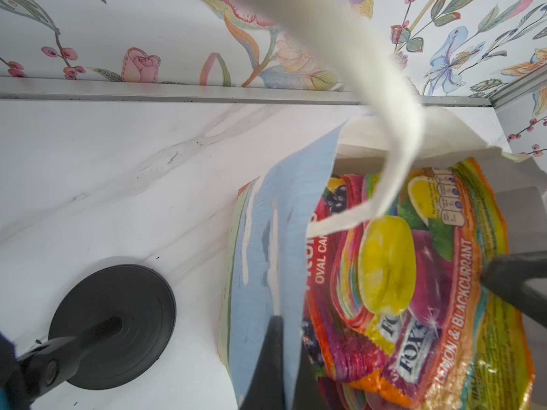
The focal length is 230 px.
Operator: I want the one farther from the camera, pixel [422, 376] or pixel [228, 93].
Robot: Pixel [228, 93] is deeper.
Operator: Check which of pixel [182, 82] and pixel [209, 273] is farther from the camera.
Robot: I'd go with pixel [182, 82].
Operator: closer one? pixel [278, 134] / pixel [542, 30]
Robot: Pixel [278, 134] is in front.
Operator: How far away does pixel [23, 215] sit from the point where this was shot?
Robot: It's 265 mm away.
